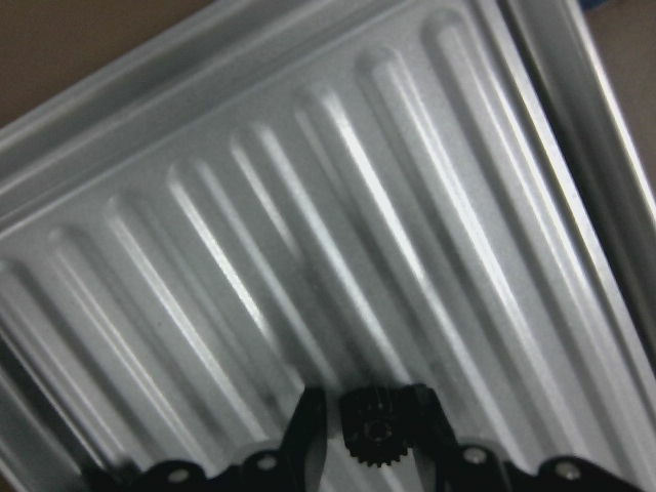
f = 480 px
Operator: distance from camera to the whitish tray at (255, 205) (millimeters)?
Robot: 137 mm.
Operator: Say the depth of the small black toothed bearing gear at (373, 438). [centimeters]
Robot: 14.5 cm.
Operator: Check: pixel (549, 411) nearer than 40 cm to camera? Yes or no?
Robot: Yes.
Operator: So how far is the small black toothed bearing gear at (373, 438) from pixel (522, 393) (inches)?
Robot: 2.0 in.
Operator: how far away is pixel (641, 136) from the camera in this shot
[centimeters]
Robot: 14.1 cm.
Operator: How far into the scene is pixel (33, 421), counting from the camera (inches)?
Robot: 5.7 in.
